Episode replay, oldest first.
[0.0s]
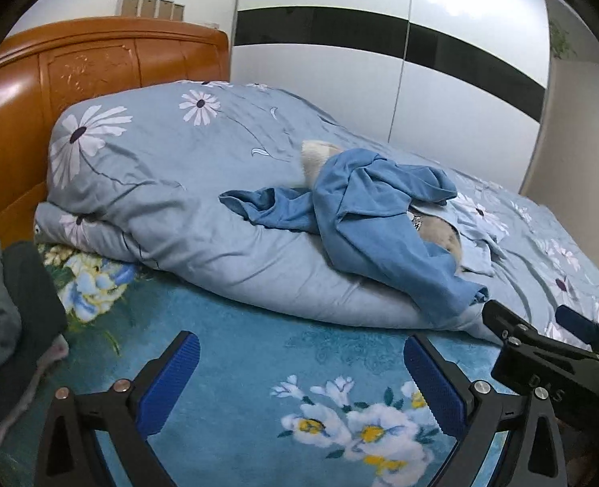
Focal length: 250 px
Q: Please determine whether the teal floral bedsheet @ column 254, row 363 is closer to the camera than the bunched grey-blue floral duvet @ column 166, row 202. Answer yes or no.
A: yes
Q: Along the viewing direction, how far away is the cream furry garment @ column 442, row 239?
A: I'd estimate 300 millimetres.
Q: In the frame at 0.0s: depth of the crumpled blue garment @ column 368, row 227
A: About 305 millimetres.
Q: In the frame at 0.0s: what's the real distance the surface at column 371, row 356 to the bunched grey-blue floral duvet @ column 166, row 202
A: I'd say 346 millimetres.
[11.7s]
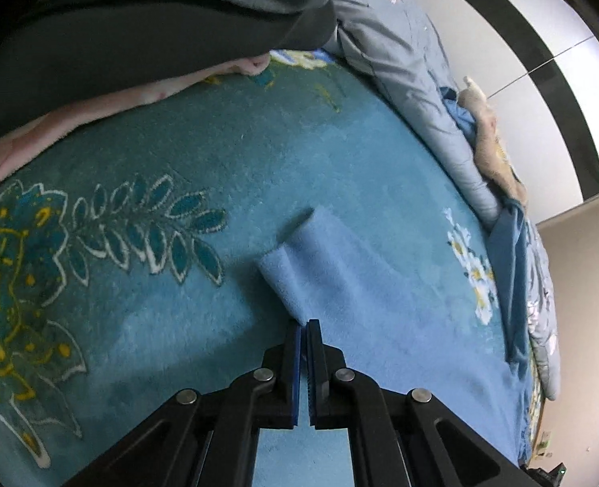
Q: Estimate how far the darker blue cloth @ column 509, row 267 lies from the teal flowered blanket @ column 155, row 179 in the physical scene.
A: Best guess: 496 millimetres.
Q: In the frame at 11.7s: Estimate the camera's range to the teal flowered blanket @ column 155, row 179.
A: Somewhere near 122 millimetres.
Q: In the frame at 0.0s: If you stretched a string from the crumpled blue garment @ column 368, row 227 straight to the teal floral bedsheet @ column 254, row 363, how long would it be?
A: My estimate is 213 millimetres.
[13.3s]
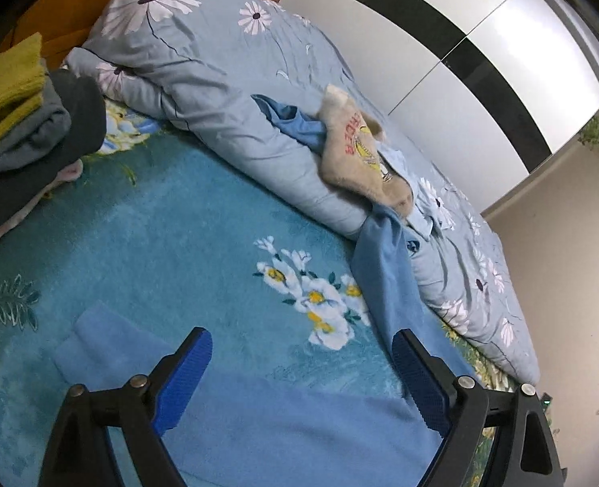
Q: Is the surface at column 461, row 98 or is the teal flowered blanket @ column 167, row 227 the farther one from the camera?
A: Probably the surface at column 461, row 98.
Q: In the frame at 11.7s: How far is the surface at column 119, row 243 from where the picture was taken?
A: Depth: 101 millimetres.
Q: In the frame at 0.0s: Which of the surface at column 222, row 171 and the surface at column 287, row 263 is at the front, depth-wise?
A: It's the surface at column 287, row 263.
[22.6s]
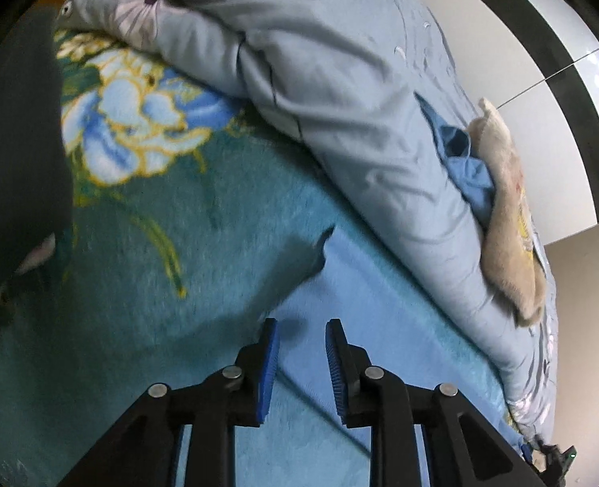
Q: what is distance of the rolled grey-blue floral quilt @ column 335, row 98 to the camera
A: The depth is 155 millimetres.
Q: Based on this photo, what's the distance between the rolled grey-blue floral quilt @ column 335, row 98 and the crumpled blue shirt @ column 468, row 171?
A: Roughly 193 millimetres in a straight line.
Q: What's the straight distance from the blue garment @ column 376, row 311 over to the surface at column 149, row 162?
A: I get 204 millimetres.
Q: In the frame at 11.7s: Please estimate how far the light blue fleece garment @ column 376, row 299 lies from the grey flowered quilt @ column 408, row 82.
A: It comes to 324 millimetres.
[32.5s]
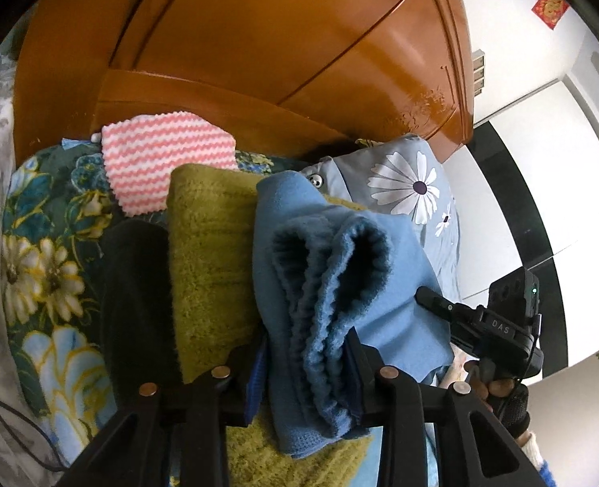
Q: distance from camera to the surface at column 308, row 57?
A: Roughly 287 millimetres from the viewpoint.
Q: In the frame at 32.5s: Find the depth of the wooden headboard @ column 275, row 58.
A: The camera is 268 millimetres from the wooden headboard @ column 275, row 58.
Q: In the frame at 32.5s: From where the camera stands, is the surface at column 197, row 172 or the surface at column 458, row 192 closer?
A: The surface at column 197, row 172.
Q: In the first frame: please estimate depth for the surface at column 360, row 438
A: Maybe 182 millimetres.
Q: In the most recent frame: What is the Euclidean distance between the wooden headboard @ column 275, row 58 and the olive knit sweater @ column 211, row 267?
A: About 305 millimetres apart.
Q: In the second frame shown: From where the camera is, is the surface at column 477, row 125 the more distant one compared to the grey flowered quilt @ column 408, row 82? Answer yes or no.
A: yes
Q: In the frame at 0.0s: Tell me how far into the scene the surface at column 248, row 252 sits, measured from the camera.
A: Around 314 millimetres.
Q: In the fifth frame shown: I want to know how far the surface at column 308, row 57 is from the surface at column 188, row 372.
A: Estimated: 392 millimetres.
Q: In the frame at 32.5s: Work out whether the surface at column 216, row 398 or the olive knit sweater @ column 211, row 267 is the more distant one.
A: That's the olive knit sweater @ column 211, row 267.
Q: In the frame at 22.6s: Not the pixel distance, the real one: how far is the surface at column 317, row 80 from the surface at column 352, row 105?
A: I'd say 32 millimetres.
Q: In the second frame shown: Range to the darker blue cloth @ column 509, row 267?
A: 315 millimetres from the camera.
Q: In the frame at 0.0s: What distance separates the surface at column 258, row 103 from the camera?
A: It's roughly 738 millimetres from the lens.
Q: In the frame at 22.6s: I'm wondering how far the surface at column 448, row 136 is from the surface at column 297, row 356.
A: approx 282 millimetres
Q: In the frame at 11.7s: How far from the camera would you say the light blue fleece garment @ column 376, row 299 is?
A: 168 millimetres or so.
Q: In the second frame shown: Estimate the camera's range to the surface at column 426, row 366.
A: It's 181 millimetres away.
